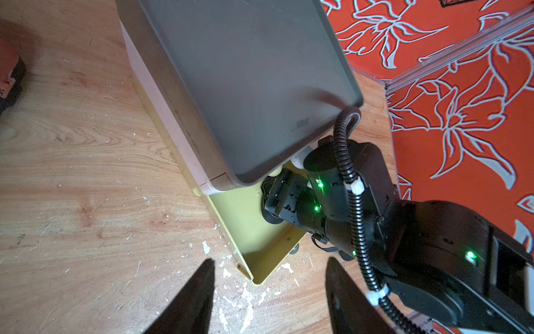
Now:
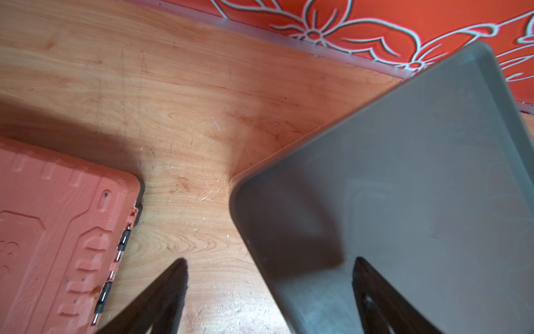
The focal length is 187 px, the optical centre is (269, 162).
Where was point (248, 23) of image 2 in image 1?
out of view
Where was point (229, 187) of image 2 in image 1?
[135, 90]
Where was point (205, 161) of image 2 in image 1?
[107, 62]
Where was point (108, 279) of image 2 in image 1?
out of view
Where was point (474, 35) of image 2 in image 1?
[327, 6]
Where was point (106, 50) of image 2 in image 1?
out of view
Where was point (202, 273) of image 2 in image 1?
[104, 167]
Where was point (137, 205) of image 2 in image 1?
[13, 77]
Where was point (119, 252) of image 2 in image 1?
out of view
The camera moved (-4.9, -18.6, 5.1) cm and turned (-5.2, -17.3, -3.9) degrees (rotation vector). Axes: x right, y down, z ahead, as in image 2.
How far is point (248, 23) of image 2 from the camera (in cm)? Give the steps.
Same point in image 1: out of view, so can't triangulate
Depth by eye ≈ 32.4 cm
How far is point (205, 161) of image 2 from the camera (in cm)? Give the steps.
Same point in image 1: (107, 62)
Lens distortion: small, but non-square pixels can throw off triangulation
Depth by eye ≈ 28.6 cm
